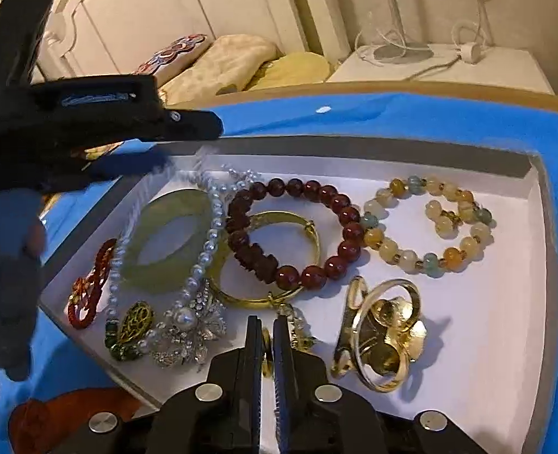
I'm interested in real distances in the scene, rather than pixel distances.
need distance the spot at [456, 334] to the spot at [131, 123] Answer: About 6.3 inches apart.
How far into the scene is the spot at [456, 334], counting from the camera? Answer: It's roughly 4.7 inches from the lens.
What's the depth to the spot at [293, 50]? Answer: About 37.2 inches from the camera.
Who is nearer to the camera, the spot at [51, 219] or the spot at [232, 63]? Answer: The spot at [51, 219], I think.
